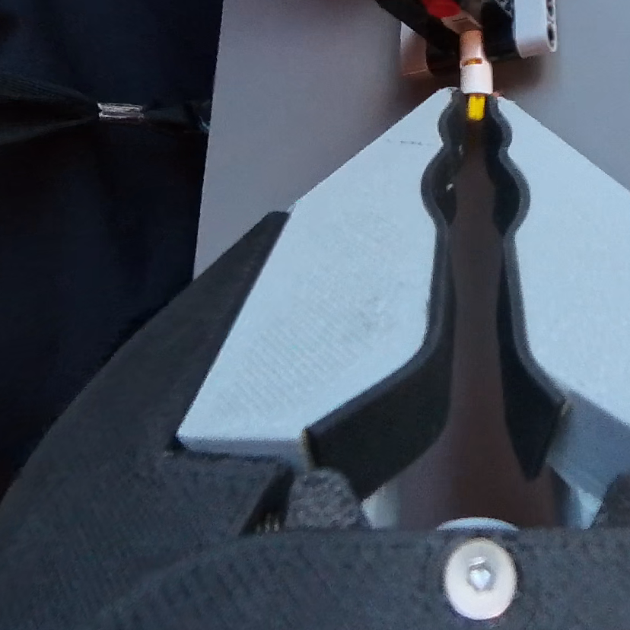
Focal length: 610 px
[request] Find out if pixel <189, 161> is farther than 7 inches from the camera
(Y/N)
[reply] Y
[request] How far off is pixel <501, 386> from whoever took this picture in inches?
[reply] 6.0 inches, roughly.
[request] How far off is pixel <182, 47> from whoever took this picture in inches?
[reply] Estimated at 10.7 inches.
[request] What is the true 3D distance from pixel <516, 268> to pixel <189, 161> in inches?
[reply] About 8.5 inches, straight-line.
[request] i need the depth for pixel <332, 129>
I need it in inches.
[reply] Close to 7.0 inches.
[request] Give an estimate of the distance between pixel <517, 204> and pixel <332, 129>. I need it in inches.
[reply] approx 3.7 inches
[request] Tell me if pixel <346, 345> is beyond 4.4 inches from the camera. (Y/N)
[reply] N
